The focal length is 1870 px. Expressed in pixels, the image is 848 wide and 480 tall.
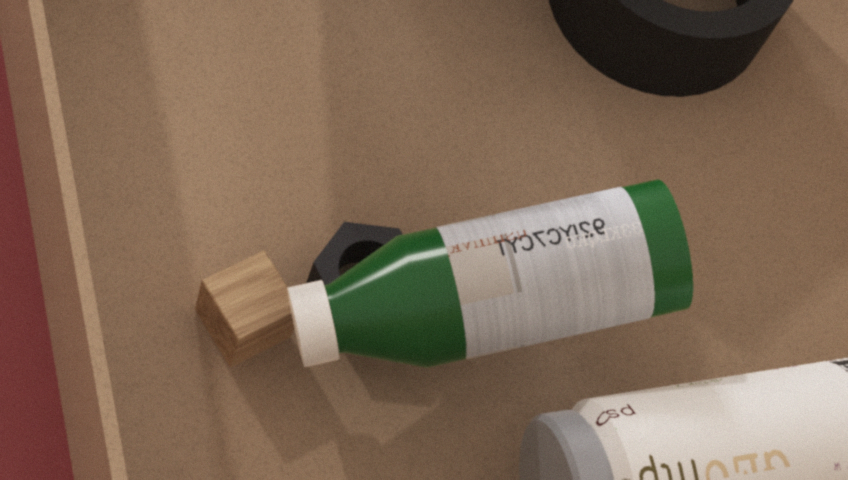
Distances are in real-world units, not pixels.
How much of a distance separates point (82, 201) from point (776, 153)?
30.0cm

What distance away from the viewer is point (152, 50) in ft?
2.534

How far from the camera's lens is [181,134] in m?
0.758

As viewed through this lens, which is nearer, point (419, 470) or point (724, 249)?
point (419, 470)

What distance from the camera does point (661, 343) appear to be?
76.1 cm

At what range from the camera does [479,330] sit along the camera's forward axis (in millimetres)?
676

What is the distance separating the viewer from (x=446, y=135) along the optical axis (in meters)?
0.784

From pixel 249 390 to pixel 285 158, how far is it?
10.3cm

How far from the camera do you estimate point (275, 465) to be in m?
0.703

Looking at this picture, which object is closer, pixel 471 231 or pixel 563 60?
pixel 471 231

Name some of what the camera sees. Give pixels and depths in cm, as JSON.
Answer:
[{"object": "cube", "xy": [245, 308], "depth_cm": 69.9}]

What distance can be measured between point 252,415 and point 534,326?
0.115 meters

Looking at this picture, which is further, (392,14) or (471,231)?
(392,14)

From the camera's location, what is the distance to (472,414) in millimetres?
729

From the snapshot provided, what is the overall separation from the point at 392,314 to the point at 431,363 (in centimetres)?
2.6

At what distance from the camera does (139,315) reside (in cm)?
71.9

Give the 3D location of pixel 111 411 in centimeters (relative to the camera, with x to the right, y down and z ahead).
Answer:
(-9.6, 5.3, 57.6)

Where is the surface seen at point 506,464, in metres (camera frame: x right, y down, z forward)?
(0.032, 0.087, 0.723)
